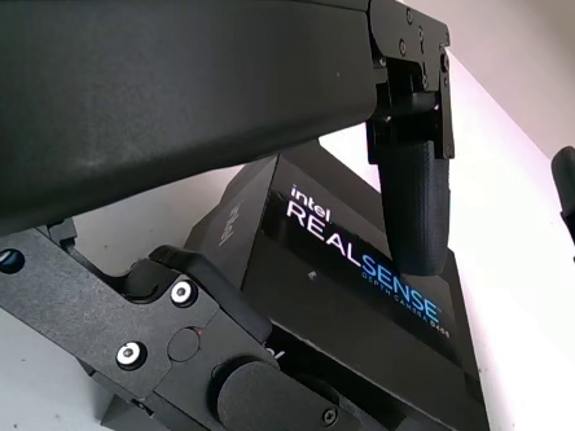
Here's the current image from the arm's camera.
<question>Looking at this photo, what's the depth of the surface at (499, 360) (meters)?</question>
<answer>0.35</answer>
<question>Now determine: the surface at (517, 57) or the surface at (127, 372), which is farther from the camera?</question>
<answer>surface at (517, 57)</answer>
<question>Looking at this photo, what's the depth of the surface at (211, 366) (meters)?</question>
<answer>0.09</answer>
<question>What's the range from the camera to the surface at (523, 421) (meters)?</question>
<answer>0.33</answer>
